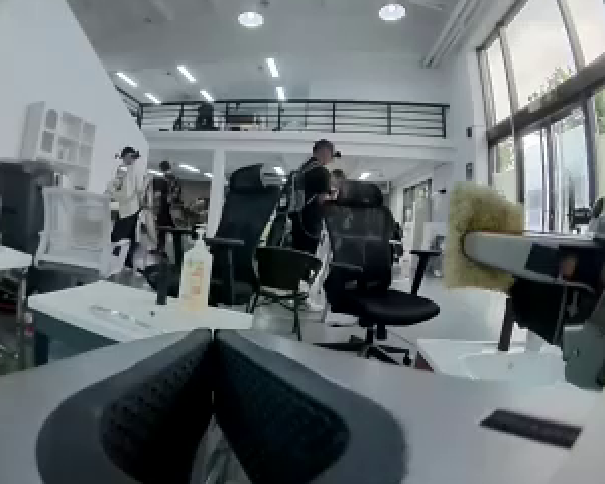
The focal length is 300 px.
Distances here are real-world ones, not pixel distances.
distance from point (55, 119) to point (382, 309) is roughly 369 centimetres
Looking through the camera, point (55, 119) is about 250 centimetres away.
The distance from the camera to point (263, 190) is 172 centimetres.
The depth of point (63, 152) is 275 centimetres.
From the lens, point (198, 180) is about 669 centimetres away.
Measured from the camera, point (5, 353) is 113 centimetres away.
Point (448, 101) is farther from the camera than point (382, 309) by 462 centimetres.
